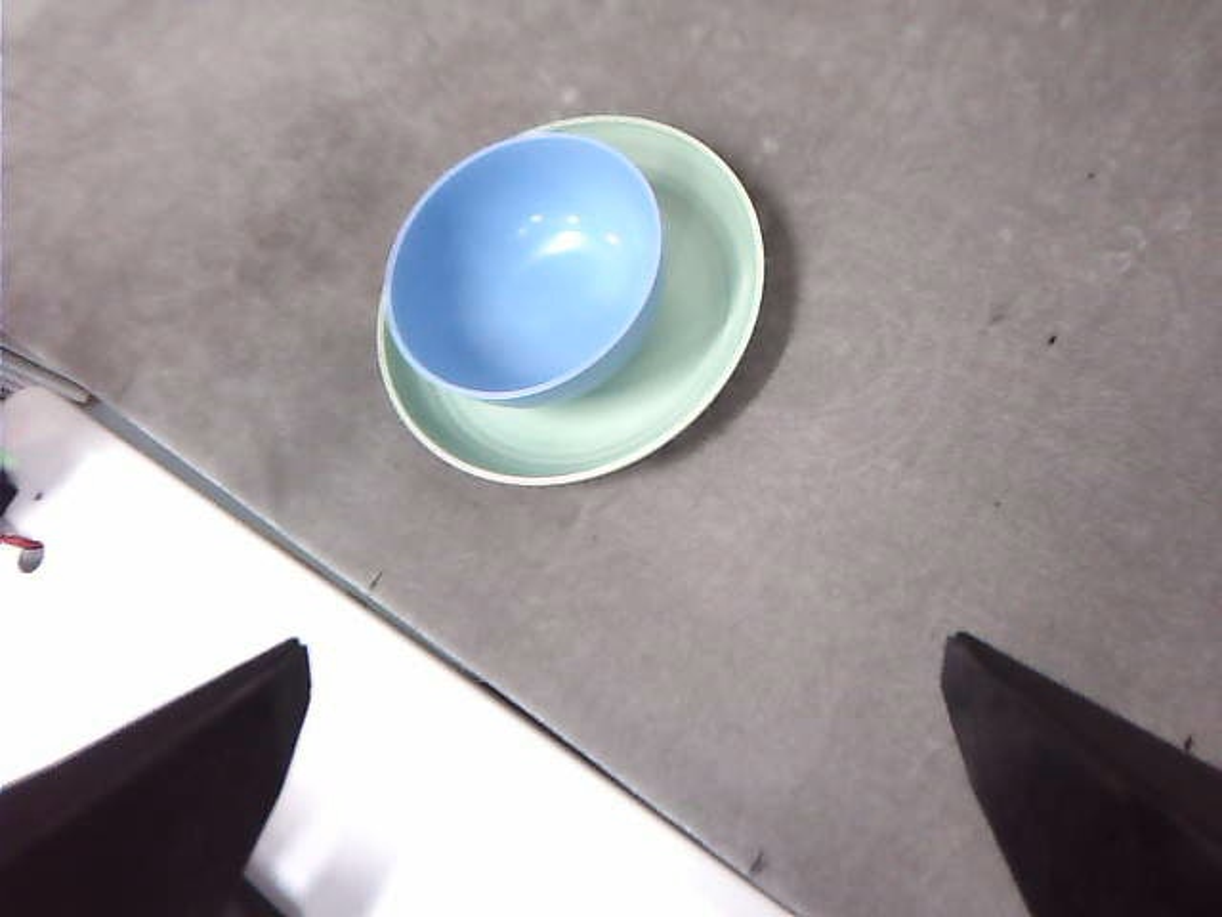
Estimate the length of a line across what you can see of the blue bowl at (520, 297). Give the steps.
Real size: about 12.4 cm
Edge pixels: (392, 251), (653, 283)
Size in the image = sqrt((653 - 392)^2 + (283 - 251)^2) = 263 px
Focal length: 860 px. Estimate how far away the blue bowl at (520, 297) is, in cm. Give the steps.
Depth = focal length * real size / size in the image = 860 * 12.4 / 263 = 40.5 cm
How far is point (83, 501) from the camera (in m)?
0.490
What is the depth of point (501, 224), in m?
0.432
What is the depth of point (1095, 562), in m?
0.335
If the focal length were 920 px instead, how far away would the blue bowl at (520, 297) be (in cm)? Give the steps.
Depth = focal length * real size / size in the image = 920 * 12.4 / 263 = 43.4 cm
